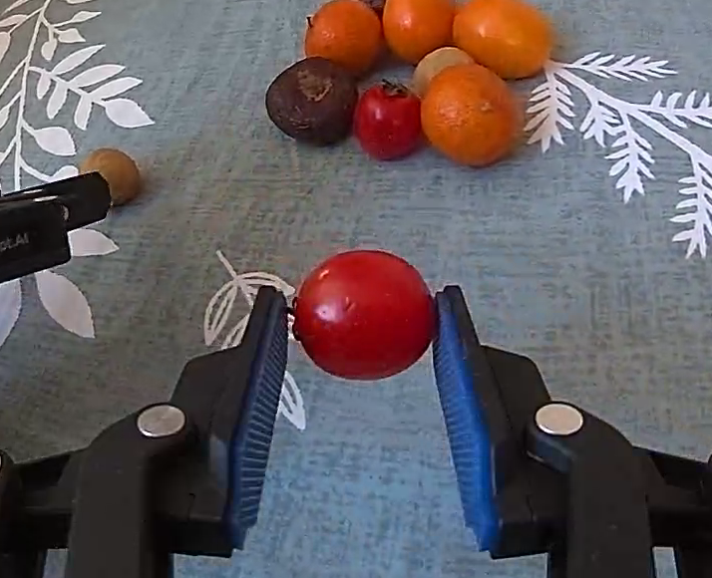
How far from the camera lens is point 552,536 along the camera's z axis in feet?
0.237

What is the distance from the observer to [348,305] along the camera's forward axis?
4.57 inches

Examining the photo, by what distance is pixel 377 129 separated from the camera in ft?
0.760

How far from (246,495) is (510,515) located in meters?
0.035

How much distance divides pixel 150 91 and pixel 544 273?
22.7 cm

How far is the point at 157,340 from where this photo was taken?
213mm

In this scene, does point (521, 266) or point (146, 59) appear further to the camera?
point (146, 59)

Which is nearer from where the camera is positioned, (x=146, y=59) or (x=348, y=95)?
(x=348, y=95)

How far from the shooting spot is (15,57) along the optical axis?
1.160ft

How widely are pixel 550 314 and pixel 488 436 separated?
0.383ft

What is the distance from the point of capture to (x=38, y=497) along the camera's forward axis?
0.243 feet

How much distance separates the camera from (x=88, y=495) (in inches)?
2.69

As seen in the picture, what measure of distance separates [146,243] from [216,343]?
62 mm

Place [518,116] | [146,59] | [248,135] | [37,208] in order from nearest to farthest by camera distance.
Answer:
[37,208], [518,116], [248,135], [146,59]

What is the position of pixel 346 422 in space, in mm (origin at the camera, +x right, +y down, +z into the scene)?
(-3, 41, 185)

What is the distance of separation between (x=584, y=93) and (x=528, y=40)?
0.111 ft

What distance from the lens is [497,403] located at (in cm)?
9.0

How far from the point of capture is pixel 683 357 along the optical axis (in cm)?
17.1

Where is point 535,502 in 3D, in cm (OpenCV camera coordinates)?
(2.3, 2.9, 7.5)

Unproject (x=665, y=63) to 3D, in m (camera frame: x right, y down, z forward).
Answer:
(0.144, -0.097, 0.242)

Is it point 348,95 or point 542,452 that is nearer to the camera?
point 542,452

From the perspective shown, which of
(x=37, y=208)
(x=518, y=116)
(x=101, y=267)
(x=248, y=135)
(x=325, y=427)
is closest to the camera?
(x=37, y=208)

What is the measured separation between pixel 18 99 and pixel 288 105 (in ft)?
0.670
